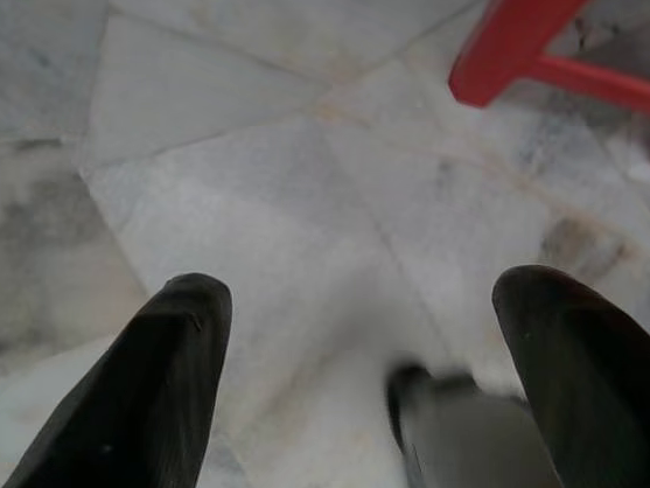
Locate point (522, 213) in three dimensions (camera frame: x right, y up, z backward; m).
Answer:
(0.266, 0.042, -0.635)

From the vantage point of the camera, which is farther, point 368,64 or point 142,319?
point 368,64

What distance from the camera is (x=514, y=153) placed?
2.098ft

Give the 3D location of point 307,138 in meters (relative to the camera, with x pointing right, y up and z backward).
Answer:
(-0.024, 0.144, -0.655)

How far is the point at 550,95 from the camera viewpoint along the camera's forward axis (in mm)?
641

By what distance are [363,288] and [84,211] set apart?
401 millimetres

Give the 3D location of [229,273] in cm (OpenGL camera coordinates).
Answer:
(-13.0, -4.1, -65.0)

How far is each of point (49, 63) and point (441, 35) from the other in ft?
1.812

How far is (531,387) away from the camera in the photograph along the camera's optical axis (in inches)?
3.49

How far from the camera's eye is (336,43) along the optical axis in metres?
0.661

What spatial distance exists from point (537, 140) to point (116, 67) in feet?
1.943

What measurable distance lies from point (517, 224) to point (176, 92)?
501mm

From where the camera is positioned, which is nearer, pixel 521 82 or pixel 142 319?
pixel 142 319

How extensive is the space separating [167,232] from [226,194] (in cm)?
9.7

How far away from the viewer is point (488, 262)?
63.3 centimetres

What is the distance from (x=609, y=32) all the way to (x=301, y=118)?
1.431 ft

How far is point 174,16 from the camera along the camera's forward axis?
0.679 metres

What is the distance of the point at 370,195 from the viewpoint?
2.120 feet

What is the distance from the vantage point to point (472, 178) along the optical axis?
640mm

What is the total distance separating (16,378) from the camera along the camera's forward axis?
662mm

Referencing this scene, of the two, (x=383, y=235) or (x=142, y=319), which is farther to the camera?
(x=383, y=235)
